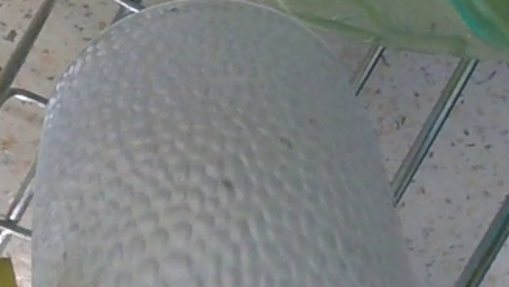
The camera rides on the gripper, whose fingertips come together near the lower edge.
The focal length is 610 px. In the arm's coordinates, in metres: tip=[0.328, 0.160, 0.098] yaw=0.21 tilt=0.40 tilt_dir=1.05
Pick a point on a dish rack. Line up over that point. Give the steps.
Dish rack: at (10, 226)
Going straight down, the gripper lands at: (180, 130)
Gap right in the image: about -0.048 m
Gap up in the image: about -0.024 m
Image right, in the arm's axes = (cos(yaw), sin(yaw)) = (cos(0.21), sin(0.21)) = (0.978, 0.208)
Image up, in the arm's axes = (-sin(yaw), cos(yaw)) = (-0.208, 0.978)
Move = gap right * image right + gap up * image up = -0.048 * (0.978, 0.208) + (-0.024) * (-0.208, 0.978) = (-0.042, -0.033) m
Goal = tip + move = (0.328, 0.160) + (-0.042, -0.033) = (0.286, 0.127) m
Distance to move = sqrt((-0.042)^2 + (-0.033)^2) = 0.053 m
Already lined up (within 0.02 m)? 0.053 >= 0.02, so no
